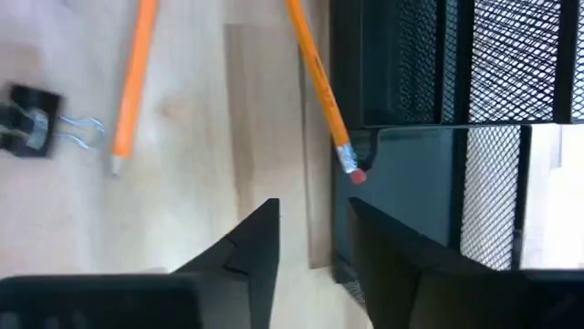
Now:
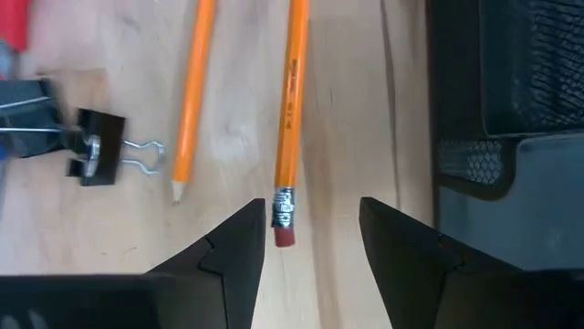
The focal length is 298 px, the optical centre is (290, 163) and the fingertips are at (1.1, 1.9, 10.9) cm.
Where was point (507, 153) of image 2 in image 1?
[373, 138]
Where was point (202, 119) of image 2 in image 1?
[143, 100]
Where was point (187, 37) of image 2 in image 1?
[128, 26]
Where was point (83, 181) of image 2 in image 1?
[16, 153]
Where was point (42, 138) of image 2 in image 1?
out of view
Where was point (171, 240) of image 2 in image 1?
[108, 209]
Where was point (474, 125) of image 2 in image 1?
[356, 119]
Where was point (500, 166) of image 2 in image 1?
[369, 147]
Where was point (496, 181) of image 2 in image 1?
[366, 158]
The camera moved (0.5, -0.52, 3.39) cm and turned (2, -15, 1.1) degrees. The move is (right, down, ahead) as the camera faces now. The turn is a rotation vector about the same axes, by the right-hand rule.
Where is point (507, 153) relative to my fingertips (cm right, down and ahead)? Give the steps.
Same point in image 1: (373, 138)
Lens distortion: small
Without the rotation = (373, 138) rotated by (-2, 15, -1.1) degrees = (465, 144)
Disparity in x = 465 - 507 = -42 px
Pixels from centre = 465 - 290 = 175 px
Depth = (focal length * move right - pixels from centre * move ahead) / disparity = (298 * 0.5 - 175 * 3.39) / (-42) = (149 - 593.25) / (-42) = -444.25 / (-42) = 10.6 cm
Right of the camera = (x - centre x) * depth / focal length = (507 - 290) * 10.6 / 298 = 7.7 cm
Down from the camera = (y - centre y) * depth / focal length = (153 - 163) * 10.6 / 298 = -0.4 cm
From the fingertips = (right, down, depth) - fingertips = (7.7, -0.4, 10.6) - (1.1, 1.9, 10.9) = (6.6, -2.3, -0.3) cm
Would closing now pinch that exact spot? no
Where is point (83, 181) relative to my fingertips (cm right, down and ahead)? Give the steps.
Same point in image 1: (16, 153)
Lens distortion: small
Without the rotation = (16, 153) rotated by (-2, 15, -1.1) degrees = (134, 168)
Disparity in x = 134 - 83 = 51 px
Pixels from centre = 134 - 290 = -156 px
Depth = (focal length * move right - pixels from centre * move ahead) / disparity = (298 * 0.5 - (-156) * 3.39) / 51 = (149 - (-528.84)) / 51 = 677.84 / 51 = 13.3 cm
Right of the camera ≈ -9.4 cm
Down from the camera ≈ 0.8 cm
From the fingertips = (right, down, depth) - fingertips = (-9.4, 0.8, 13.3) - (1.1, 1.9, 10.9) = (-10.5, -1.1, 2.4) cm
Would closing now pinch that exact spot? no
